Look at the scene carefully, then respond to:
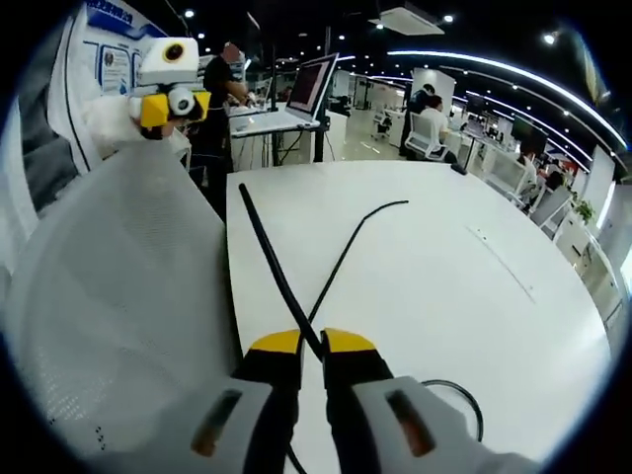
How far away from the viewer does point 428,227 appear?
0.446 metres

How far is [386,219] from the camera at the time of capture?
0.458 m

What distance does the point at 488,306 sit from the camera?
0.890 feet

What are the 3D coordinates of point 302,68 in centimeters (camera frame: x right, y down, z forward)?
(-5.3, -69.2, 64.2)

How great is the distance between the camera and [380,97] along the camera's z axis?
481.6cm

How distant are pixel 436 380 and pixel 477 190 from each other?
2.873 ft

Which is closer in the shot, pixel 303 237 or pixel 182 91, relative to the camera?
pixel 182 91

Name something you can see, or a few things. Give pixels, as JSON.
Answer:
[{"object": "cable", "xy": [281, 277]}]

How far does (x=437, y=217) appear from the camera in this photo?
0.486 metres

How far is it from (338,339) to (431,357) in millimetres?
218

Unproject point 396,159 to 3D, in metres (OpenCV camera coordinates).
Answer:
(1.472, -1.441, 3.416)

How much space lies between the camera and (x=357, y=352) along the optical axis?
83mm

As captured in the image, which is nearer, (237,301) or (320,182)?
(237,301)

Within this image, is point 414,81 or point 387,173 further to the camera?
point 414,81

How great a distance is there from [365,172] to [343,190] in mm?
179

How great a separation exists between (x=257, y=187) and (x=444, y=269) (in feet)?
1.617

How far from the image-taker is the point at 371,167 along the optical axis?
717mm

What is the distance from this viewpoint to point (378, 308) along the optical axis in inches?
11.01
